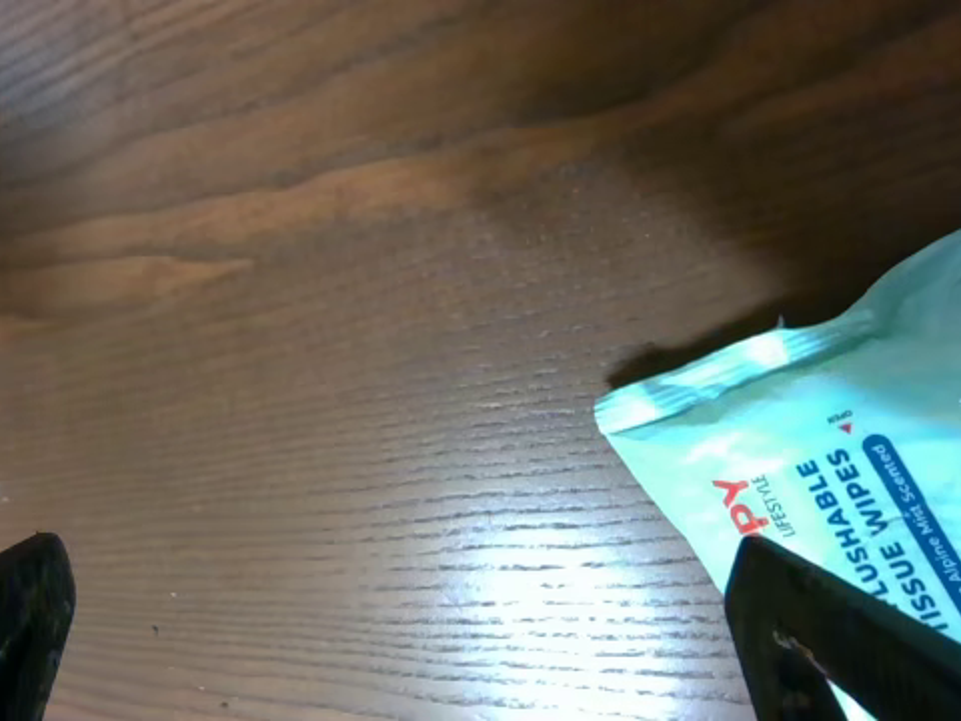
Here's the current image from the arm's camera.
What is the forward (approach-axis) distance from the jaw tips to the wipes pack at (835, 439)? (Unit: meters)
0.043

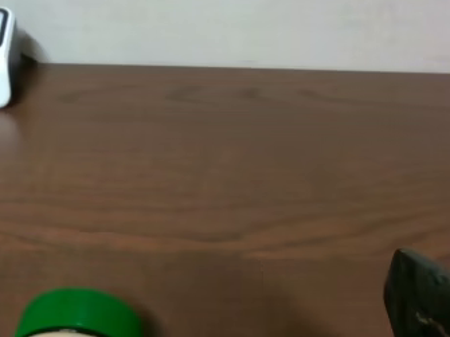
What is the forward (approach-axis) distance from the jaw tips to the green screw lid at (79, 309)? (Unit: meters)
0.079

